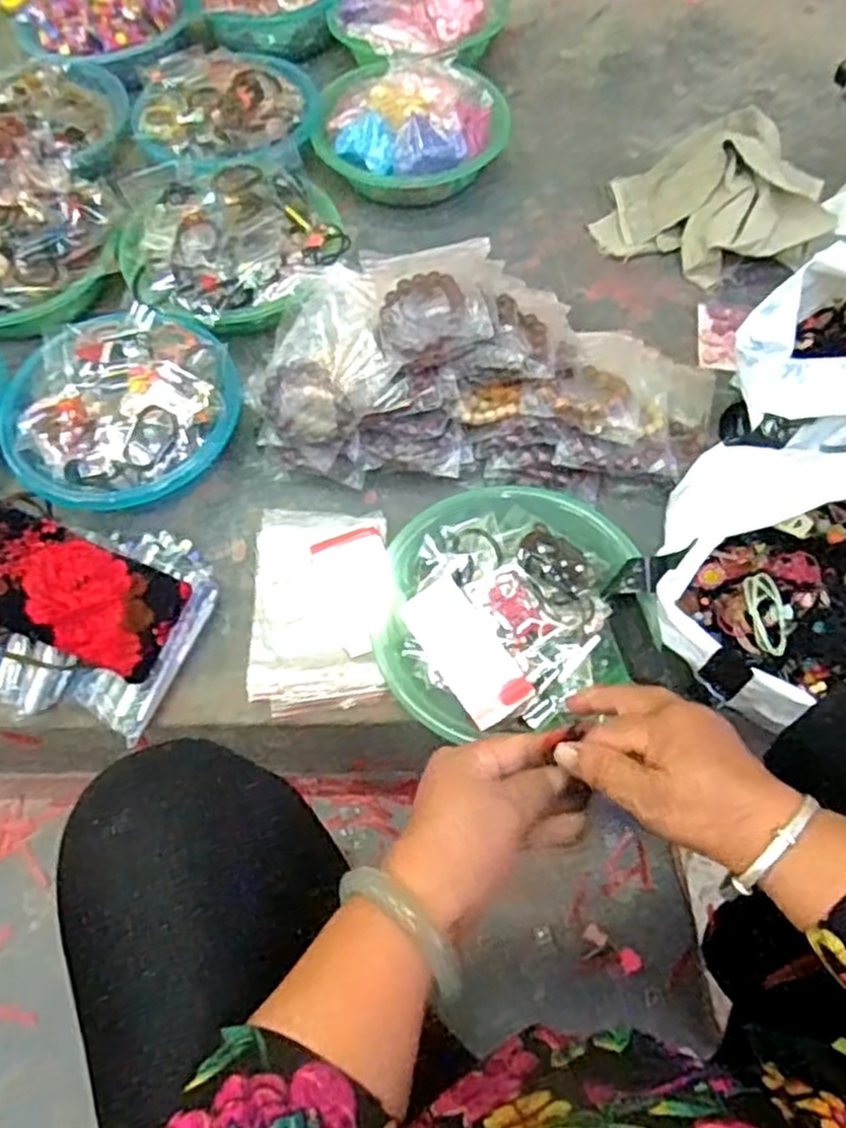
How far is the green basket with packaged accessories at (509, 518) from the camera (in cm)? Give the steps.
Endpoints: (373, 657), (622, 657)
Physical size ≈ 21.6 cm
Apparent size = 622 - 373 = 249 px
Focal length ≈ 780 px
Distance = focal length × physical size / apparent size = 780 × 21.6 / 249 = 67.7 cm
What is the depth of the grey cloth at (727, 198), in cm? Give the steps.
Endpoints: (596, 244), (779, 135)
Physical size ≈ 24.6 cm
Apparent size = √((779 - 596)² + (244 - 135)²) = 213 px
Distance = focal length × physical size / apparent size = 780 × 24.6 / 213 = 90.1 cm
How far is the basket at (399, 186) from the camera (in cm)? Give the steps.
Endpoints: (311, 135), (510, 135)
Physical size ≈ 24.5 cm
Apparent size = 510 - 311 = 199 px
Distance = focal length × physical size / apparent size = 780 × 24.5 / 199 = 96.0 cm
